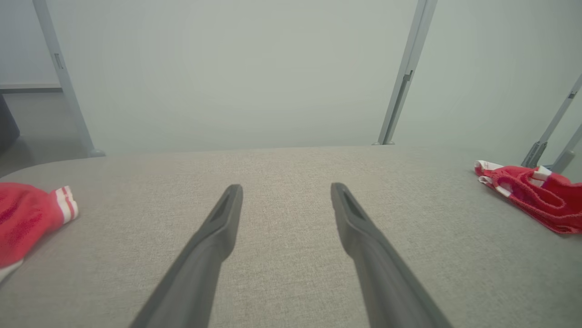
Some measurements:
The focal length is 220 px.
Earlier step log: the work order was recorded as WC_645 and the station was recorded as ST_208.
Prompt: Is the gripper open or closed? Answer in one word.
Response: Open

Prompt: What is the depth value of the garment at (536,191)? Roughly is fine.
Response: It's about 32 cm away.

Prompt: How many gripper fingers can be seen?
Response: Two gripper fingers can be seen.

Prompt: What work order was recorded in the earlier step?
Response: WC_645

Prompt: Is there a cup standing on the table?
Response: No, there is no cup on the table.

